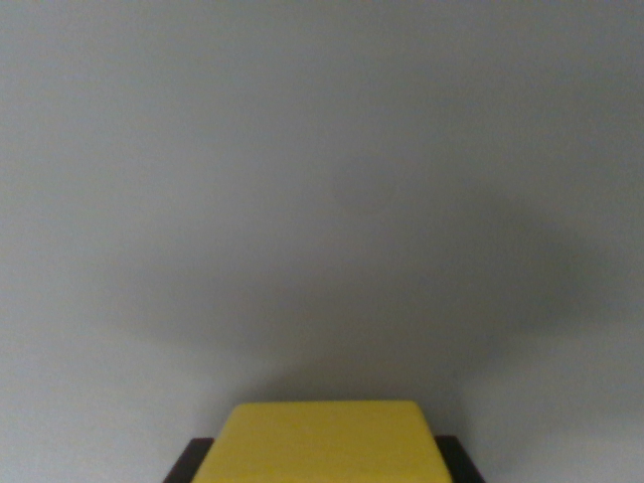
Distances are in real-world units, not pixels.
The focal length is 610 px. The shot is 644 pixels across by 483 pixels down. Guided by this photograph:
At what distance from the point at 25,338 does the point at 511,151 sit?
0.119 m

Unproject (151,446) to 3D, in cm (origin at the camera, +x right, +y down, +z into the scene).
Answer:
(-4.1, 4.7, 14.6)

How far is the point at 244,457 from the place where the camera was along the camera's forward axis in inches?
4.79

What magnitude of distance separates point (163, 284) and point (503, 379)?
0.268 feet

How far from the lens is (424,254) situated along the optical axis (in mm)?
138

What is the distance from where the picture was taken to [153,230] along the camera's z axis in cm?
14.1

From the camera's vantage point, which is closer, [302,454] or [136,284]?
[302,454]

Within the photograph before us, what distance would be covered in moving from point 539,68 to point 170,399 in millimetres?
112

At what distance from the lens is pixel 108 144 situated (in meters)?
0.139

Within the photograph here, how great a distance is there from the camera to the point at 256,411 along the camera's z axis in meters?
0.141

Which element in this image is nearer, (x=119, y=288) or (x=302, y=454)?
(x=302, y=454)

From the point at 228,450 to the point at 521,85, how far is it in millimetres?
99

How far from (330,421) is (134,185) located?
0.069 meters

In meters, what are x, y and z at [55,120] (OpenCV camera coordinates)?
(-0.060, -0.029, 0.139)

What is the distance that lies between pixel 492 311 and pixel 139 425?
8.7cm

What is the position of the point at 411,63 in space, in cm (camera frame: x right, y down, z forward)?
(1.9, -4.0, 13.5)

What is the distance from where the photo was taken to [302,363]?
0.142 meters

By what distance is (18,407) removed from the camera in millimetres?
146

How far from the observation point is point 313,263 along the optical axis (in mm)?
139

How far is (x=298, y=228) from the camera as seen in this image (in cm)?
13.9
